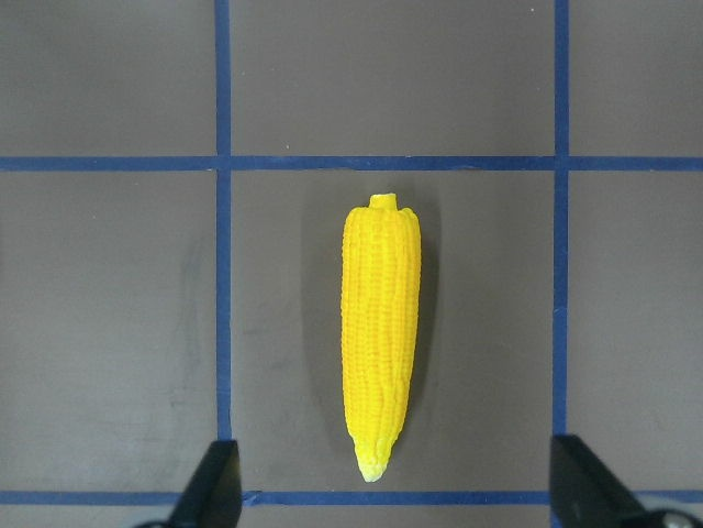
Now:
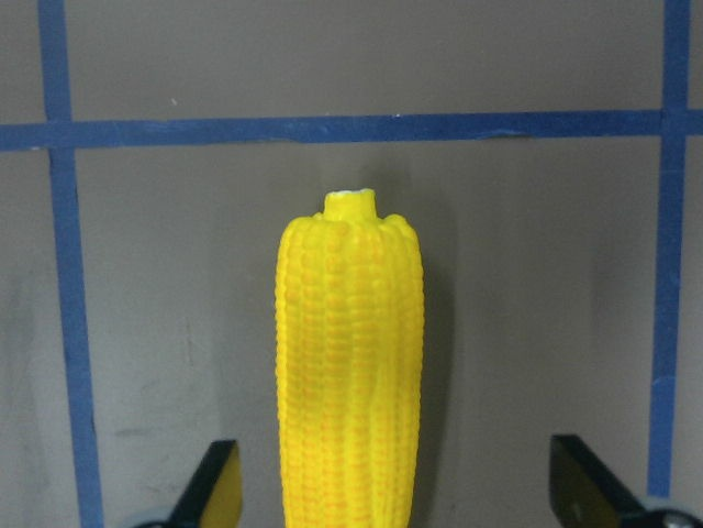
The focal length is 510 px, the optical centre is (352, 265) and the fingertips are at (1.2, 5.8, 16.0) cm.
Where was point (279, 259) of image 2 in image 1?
[347, 228]
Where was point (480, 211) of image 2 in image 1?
[453, 209]
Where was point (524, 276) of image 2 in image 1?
[478, 246]
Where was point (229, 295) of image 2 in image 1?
[312, 253]
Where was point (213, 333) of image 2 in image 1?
[301, 275]
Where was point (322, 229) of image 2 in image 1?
[370, 212]
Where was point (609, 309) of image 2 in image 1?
[527, 267]
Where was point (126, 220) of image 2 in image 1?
[257, 211]
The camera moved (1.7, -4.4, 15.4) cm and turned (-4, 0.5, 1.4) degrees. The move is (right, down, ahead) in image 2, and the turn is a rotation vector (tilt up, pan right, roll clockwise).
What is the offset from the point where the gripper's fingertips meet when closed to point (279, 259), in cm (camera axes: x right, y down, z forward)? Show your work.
In image 1: (347, 228)
Lens distortion: small
With the camera's turn undone = (347, 228) rotated by (4, -0.5, -1.4) degrees = (341, 192)
Disparity in y = 192 - 259 = -67 px
Pixels from centre = 192 - 265 = -73 px
Depth = (focal length * move down - pixels from centre * move ahead) / disparity = (510 * (-4.4) - (-73) * 15.4) / (-67) = (-2244 - (-1124.2)) / (-67) = -1119.8 / (-67) = 16.7 cm
Right of the camera = (x - centre x) * depth / focal length = (279 - 352) * 16.7 / 510 = -2.4 cm
Down from the camera = (y - centre y) * depth / focal length = (259 - 265) * 16.7 / 510 = -0.2 cm
Offset = (right, down, depth) - fingertips = (-2.4, -0.2, 16.7) - (1.2, 5.8, 16.0) = (-3.6, -6.0, 0.7) cm
Between the fingers? no
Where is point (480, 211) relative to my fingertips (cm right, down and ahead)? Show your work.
In image 1: (453, 209)
Lens distortion: small
With the camera's turn undone = (453, 209) rotated by (4, -0.5, -1.4) degrees = (448, 170)
Disparity in y = 170 - 211 = -41 px
Pixels from centre = 170 - 265 = -95 px
Depth = (focal length * move down - pixels from centre * move ahead) / disparity = (510 * (-4.4) - (-95) * 15.4) / (-41) = (-2244 - (-1463)) / (-41) = -781 / (-41) = 19.0 cm
Right of the camera = (x - centre x) * depth / focal length = (480 - 352) * 19.0 / 510 = 4.8 cm
Down from the camera = (y - centre y) * depth / focal length = (211 - 265) * 19.0 / 510 = -2.0 cm
Offset = (right, down, depth) - fingertips = (4.8, -2.0, 19.0) - (1.2, 5.8, 16.0) = (3.6, -7.8, 3.0) cm
Between the fingers? no
